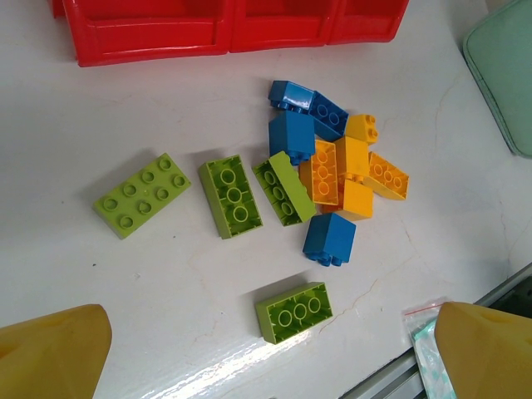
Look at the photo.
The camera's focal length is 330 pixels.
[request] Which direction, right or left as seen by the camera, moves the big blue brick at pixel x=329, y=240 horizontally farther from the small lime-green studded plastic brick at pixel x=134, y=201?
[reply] right
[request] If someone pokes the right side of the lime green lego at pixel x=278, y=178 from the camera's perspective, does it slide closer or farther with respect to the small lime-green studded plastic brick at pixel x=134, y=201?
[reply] closer
